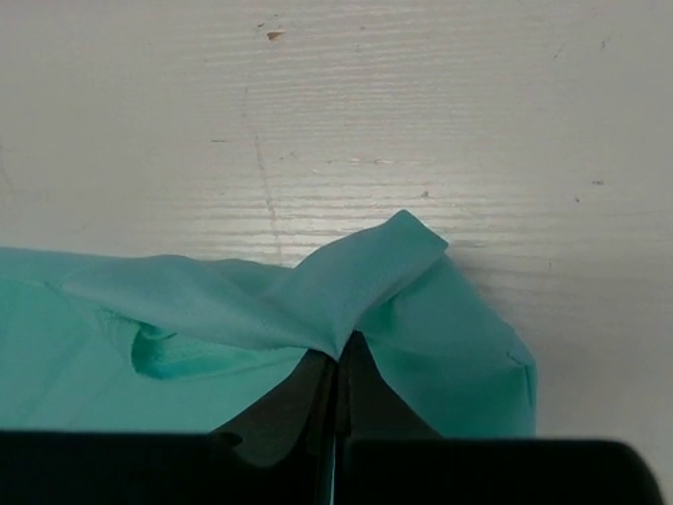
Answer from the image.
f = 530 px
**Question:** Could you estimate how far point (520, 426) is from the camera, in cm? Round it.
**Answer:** approx. 19 centimeters

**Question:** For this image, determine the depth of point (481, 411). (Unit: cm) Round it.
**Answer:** approx. 19 centimeters

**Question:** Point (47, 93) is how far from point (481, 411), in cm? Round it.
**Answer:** approx. 22 centimeters

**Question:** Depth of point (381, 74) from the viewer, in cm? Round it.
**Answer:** approx. 21 centimeters

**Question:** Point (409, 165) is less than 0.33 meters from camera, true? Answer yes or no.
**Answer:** yes

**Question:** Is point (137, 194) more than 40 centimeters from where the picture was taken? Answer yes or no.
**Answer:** no

